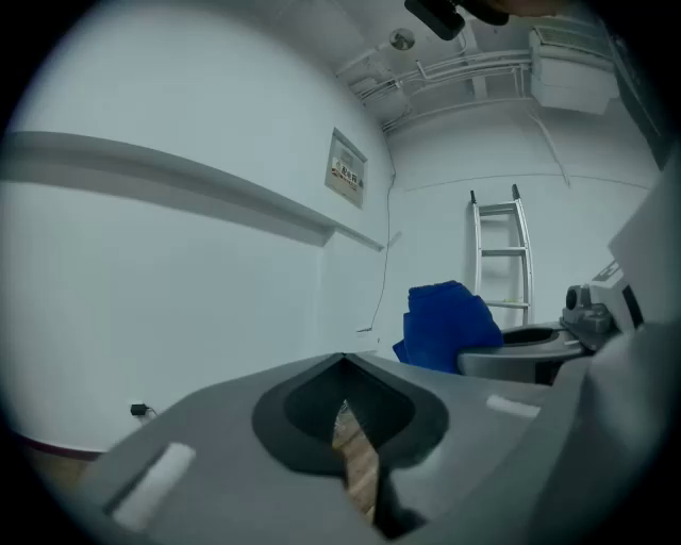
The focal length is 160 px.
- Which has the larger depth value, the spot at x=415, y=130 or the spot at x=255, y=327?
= spot at x=415, y=130
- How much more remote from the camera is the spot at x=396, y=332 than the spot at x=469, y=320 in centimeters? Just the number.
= 124.5
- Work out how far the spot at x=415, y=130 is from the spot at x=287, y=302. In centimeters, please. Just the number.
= 221.1
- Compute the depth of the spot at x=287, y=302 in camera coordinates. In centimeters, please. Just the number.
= 96.3
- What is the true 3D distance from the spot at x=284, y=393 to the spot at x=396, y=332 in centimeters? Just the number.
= 150.0
